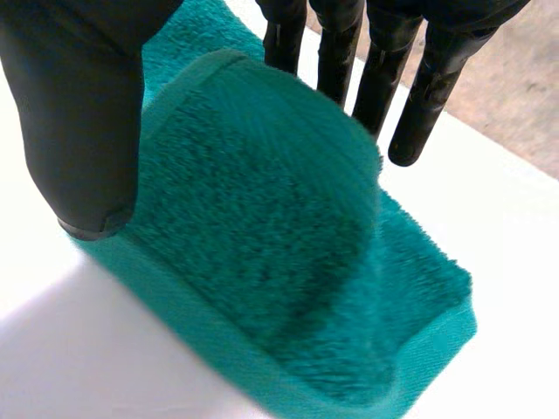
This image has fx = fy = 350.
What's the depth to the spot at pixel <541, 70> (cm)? About 57.3 cm.
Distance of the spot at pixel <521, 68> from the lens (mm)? Approximately 583 mm.
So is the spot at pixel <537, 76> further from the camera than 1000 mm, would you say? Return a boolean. false
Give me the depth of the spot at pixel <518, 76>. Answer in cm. That's 58.9 cm.
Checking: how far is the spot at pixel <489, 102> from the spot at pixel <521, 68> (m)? Around 0.068 m, point to point.
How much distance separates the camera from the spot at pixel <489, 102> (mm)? Roughly 623 mm.
